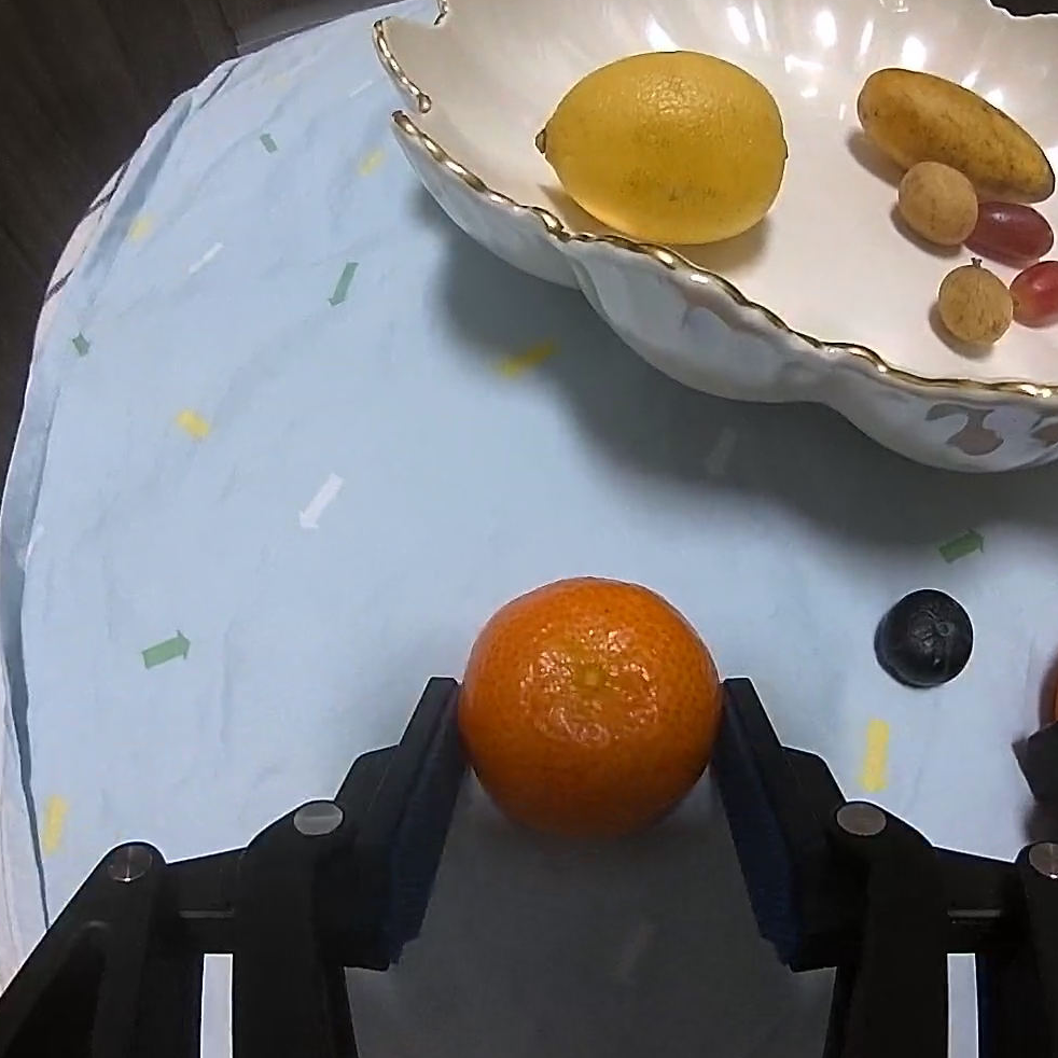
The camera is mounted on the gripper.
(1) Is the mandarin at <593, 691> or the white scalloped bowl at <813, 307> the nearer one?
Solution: the mandarin
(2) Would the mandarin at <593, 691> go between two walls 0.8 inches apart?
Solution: no
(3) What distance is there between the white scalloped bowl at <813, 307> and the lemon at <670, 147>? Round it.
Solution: 2 inches
